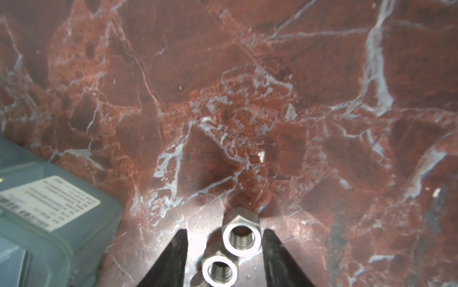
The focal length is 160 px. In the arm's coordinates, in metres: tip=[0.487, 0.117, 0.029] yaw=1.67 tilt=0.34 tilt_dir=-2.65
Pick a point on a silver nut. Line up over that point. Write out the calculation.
Silver nut: pixel (242, 238)
Going straight down, the gripper lands at: (222, 229)
Error right in the image ≈ 0.012 m
Error up in the image ≈ -0.011 m
Image right, in the arm's axes = (cos(yaw), sin(yaw)) = (cos(1.67), sin(1.67)) = (-0.099, 0.995)
Image up, in the arm's axes = (-sin(yaw), cos(yaw)) = (-0.995, -0.099)
Move = error right * image right + error up * image up = 0.012 * (-0.099, 0.995) + (-0.011) * (-0.995, -0.099) = (0.010, 0.013) m
Target = tip + move = (0.487, 0.117) + (0.010, 0.013) = (0.497, 0.130) m
Length of the move = sqrt(0.010^2 + 0.013^2) = 0.016 m
Lined up before the move (within 0.02 m)? 0.016 < 0.02, so yes
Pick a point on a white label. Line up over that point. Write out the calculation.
White label: pixel (48, 201)
Going straight down, the gripper lands at: (222, 229)
Error right in the image ≈ -0.091 m
Error up in the image ≈ 0.023 m
Image right, in the arm's axes = (cos(yaw), sin(yaw)) = (cos(1.67), sin(1.67)) = (-0.099, 0.995)
Image up, in the arm's axes = (-sin(yaw), cos(yaw)) = (-0.995, -0.099)
Move = error right * image right + error up * image up = -0.091 * (-0.099, 0.995) + 0.023 * (-0.995, -0.099) = (-0.014, -0.093) m
Target = tip + move = (0.487, 0.117) + (-0.014, -0.093) = (0.473, 0.024) m
Length of the move = sqrt((-0.014)^2 + (-0.093)^2) = 0.094 m
Lined up before the move (within 0.02 m)? 0.094 >= 0.02, so no
